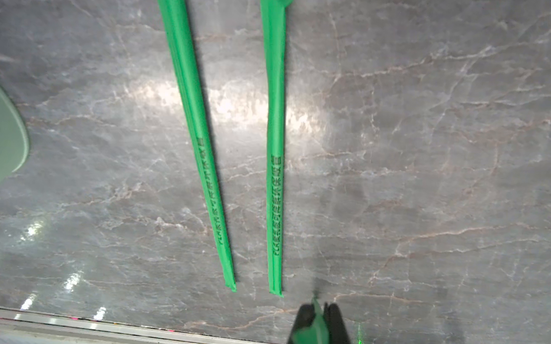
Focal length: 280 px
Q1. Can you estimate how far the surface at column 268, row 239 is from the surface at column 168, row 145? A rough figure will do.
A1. Roughly 9 centimetres.

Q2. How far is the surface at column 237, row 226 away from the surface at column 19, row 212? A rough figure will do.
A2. I get 16 centimetres.

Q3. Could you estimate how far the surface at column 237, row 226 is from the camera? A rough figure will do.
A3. Somewhere near 21 centimetres.

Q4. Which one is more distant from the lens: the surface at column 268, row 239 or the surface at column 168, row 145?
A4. The surface at column 268, row 239 is deeper.

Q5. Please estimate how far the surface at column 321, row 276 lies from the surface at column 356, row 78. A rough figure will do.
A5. About 16 centimetres.

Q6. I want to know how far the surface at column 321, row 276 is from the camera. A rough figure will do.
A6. Approximately 23 centimetres.

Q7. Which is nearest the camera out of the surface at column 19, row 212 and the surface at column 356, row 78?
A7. The surface at column 356, row 78 is nearer.

